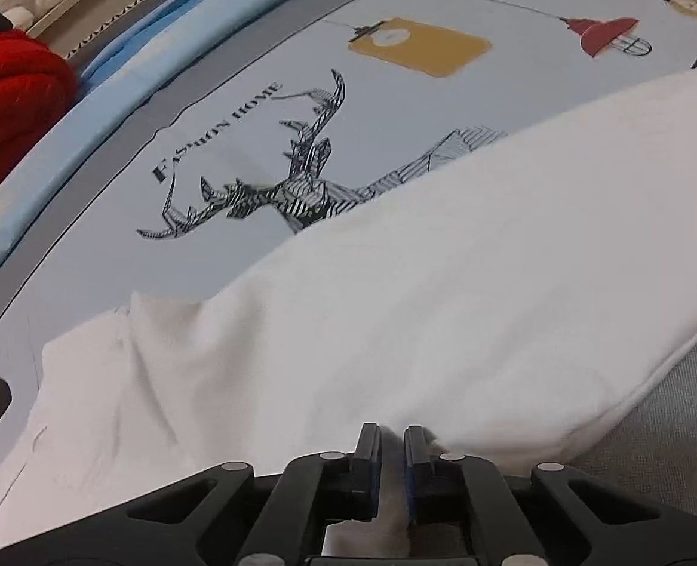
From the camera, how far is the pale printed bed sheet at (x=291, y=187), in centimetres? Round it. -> 26 centimetres
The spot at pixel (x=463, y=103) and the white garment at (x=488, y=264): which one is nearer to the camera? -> The white garment at (x=488, y=264)
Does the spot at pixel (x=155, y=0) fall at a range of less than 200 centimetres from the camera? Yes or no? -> Yes
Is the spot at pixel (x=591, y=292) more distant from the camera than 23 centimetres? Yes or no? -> No
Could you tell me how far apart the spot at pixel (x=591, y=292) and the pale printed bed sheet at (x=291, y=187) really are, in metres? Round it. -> 0.17 metres
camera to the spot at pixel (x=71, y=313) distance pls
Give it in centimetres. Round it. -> 28 centimetres
